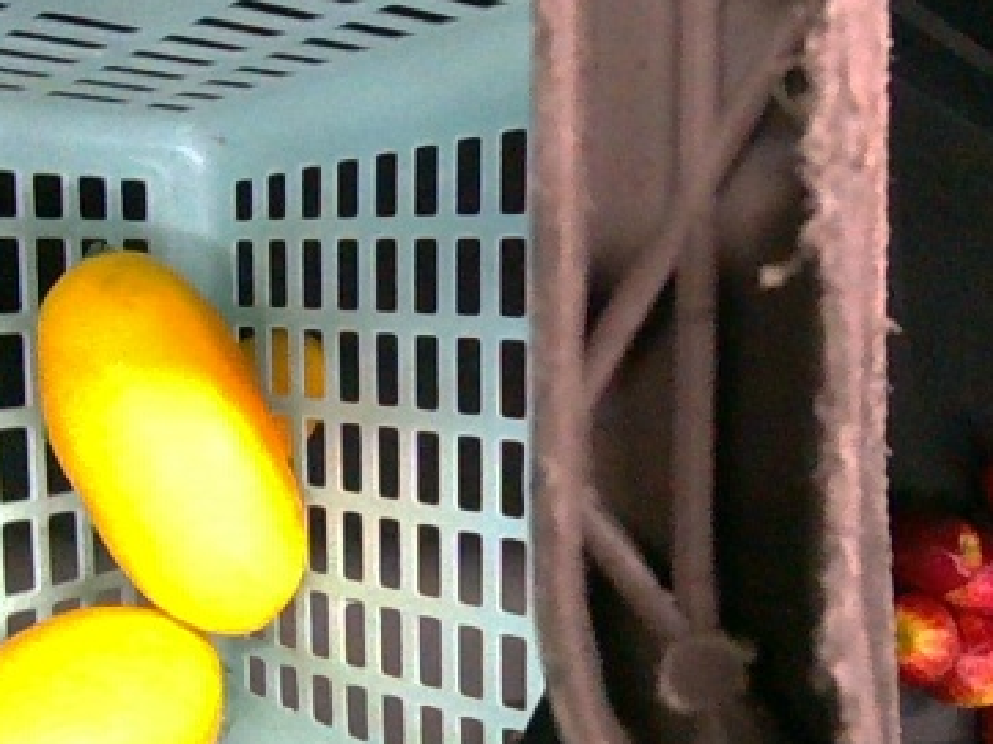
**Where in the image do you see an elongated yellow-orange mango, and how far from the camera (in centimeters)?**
(171, 435), 28.7 cm

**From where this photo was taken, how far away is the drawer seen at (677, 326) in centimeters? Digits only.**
drawer not found

